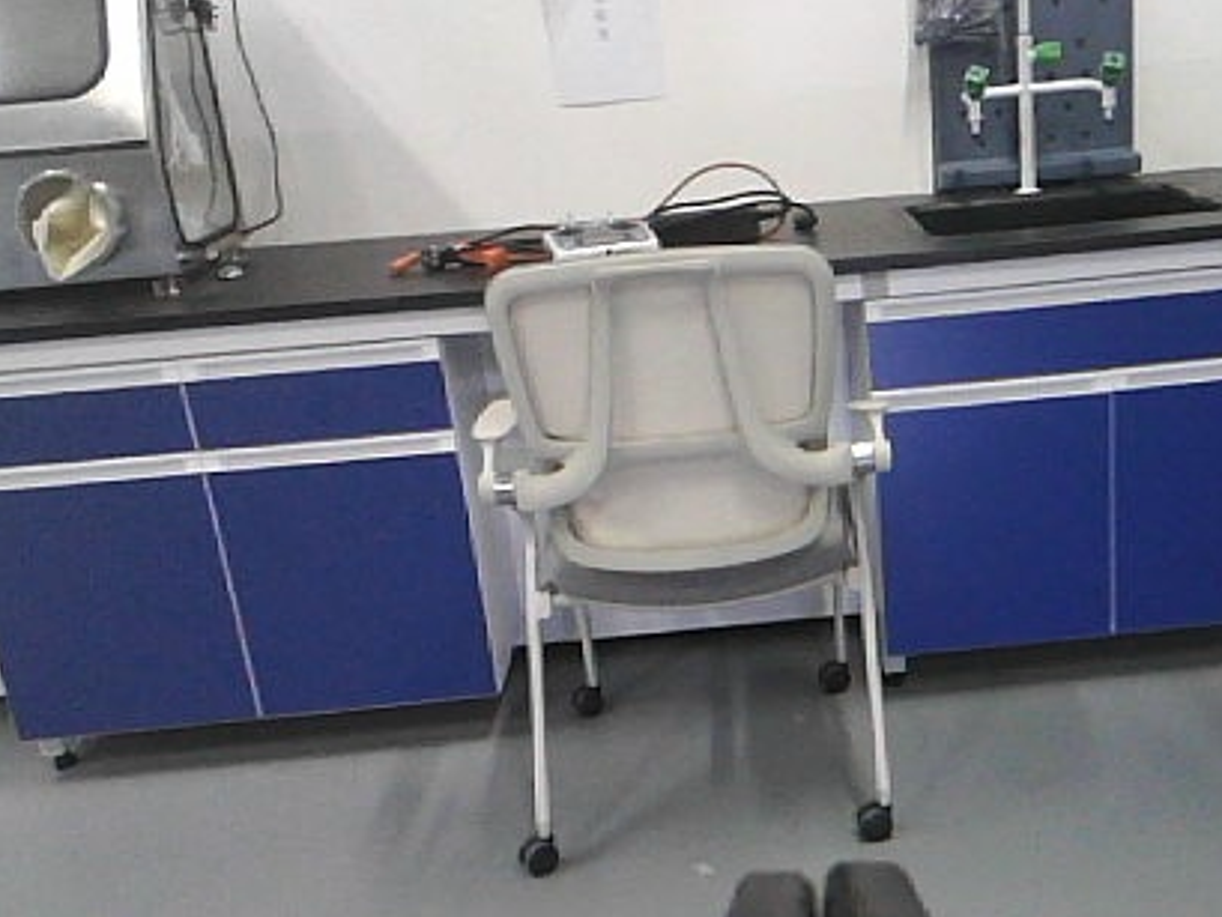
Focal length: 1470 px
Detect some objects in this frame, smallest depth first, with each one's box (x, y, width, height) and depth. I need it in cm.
1. white mesh office chair: [475, 245, 418, 630]; 185.6 cm
2. white electronic device: [544, 218, 116, 45]; 227.4 cm
3. blue cabinet: [881, 397, 230, 257]; 240.1 cm
4. black cable: [645, 161, 171, 84]; 241.2 cm

